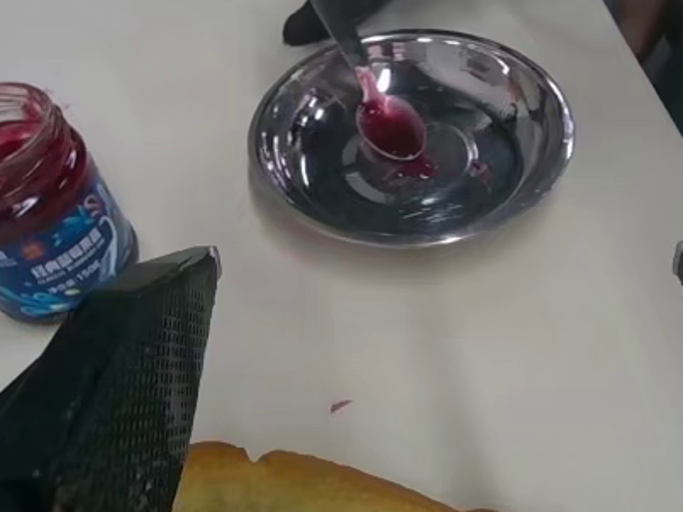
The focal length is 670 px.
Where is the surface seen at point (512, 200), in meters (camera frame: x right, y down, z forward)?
(0.070, -0.022, 0.269)

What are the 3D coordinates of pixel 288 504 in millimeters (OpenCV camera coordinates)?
(-15, 72, 202)

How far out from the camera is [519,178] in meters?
0.285

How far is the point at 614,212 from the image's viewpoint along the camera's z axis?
0.904ft

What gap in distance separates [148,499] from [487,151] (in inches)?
9.91

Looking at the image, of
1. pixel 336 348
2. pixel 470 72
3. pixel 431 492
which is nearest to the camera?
pixel 431 492

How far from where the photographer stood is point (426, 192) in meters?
0.292

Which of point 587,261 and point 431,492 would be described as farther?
point 587,261

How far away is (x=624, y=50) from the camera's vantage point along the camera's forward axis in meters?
0.340

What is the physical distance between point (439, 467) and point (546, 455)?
0.114 ft

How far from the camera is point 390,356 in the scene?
0.249 metres

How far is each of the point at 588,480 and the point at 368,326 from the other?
0.093m

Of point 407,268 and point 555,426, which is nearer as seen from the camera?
point 555,426

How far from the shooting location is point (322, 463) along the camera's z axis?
0.687 ft

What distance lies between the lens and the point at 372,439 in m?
0.231

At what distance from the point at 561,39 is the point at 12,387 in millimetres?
348

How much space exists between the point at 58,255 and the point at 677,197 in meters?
0.246

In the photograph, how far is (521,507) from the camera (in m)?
0.210

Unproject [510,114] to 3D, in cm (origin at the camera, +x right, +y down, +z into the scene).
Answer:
(7.8, -6.5, 30.3)

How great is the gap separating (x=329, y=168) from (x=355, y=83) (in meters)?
0.049

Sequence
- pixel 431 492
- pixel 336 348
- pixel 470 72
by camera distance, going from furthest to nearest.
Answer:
pixel 470 72
pixel 336 348
pixel 431 492

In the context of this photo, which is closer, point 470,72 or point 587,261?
point 587,261

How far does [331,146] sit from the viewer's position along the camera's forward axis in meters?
0.312
